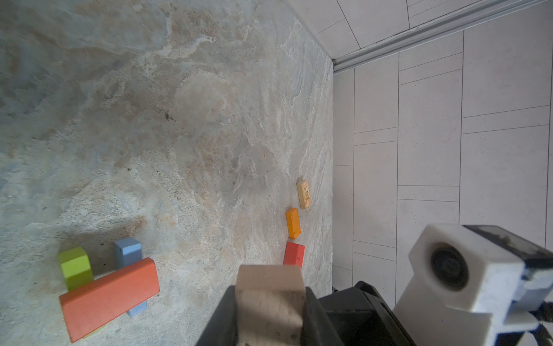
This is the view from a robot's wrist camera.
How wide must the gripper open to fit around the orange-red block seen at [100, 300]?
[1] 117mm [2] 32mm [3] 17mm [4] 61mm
2
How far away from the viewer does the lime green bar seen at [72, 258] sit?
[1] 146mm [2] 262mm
1
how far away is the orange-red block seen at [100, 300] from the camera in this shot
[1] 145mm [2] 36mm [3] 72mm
1
